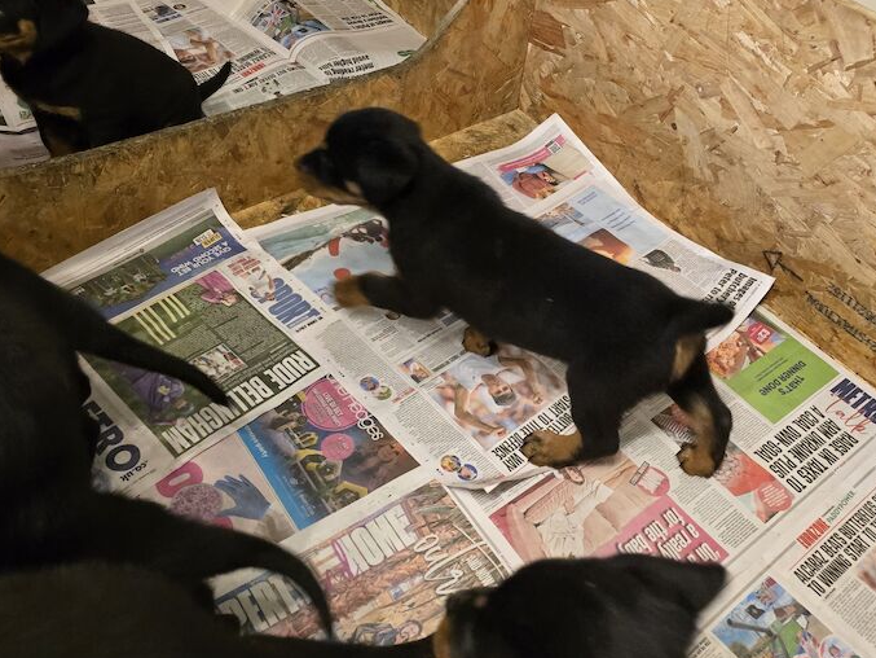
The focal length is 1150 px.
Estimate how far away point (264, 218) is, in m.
0.886
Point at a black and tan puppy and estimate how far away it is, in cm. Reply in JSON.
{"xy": [523, 290], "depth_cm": 72.0}
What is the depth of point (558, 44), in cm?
96.0
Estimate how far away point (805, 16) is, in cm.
76.3
